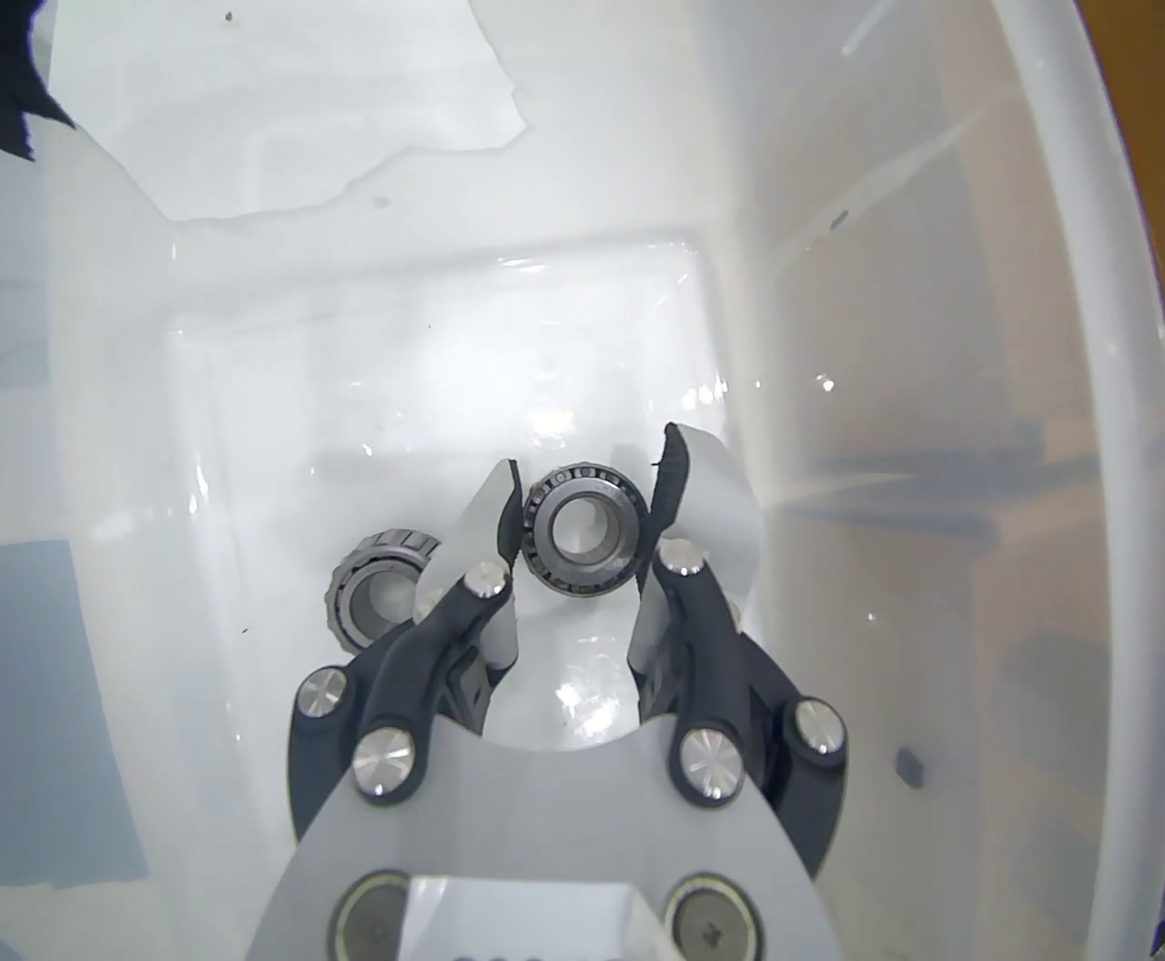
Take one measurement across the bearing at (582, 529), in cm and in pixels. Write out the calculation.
Actual size ≈ 3.8 cm
Edges: (570, 596), (595, 464)
Size in the image = sqrt((595 - 570)^2 + (596 - 464)^2) = 134 px
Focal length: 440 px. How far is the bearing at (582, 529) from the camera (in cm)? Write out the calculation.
Distance from the camera = focal length * actual size / size in the image = 440 * 3.8 / 134 = 12.5 cm
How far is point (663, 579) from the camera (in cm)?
8.0
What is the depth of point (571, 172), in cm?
13.9
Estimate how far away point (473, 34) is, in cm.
13.7
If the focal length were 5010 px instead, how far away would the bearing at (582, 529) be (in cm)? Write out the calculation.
Distance from the camera = focal length * actual size / size in the image = 5010 * 3.8 / 134 = 142.1 cm
